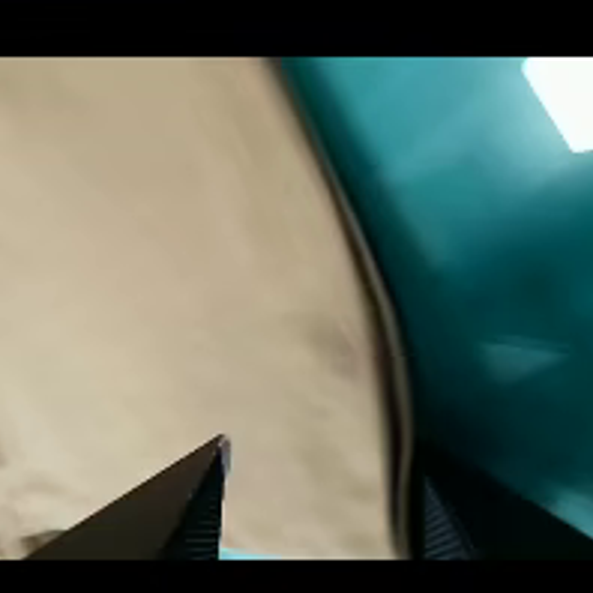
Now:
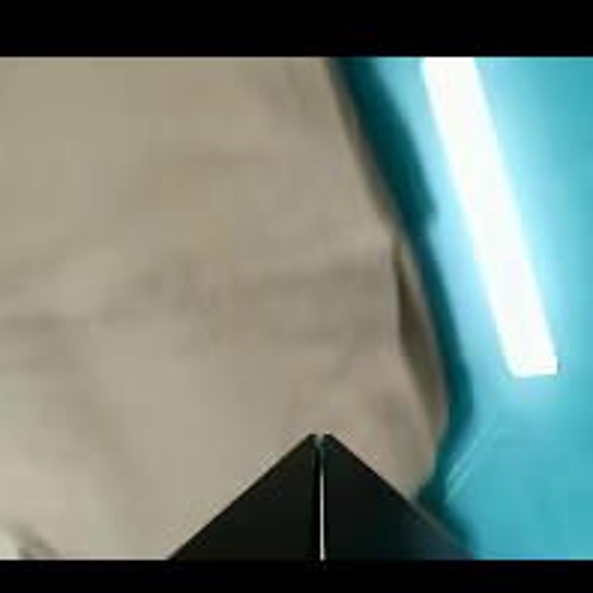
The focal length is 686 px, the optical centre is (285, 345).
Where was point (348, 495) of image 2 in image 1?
on the gripper
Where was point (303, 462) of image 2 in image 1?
on the gripper
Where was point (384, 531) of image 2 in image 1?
on the gripper
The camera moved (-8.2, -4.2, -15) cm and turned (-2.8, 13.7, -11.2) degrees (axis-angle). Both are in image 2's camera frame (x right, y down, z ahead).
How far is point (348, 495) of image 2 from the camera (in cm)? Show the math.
Same point in image 1: it moves with the camera, so can't triangulate
Estimated depth ≈ 12.8 cm
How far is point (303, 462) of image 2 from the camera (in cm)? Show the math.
Same point in image 1: it moves with the camera, so can't triangulate
Estimated depth ≈ 14.6 cm
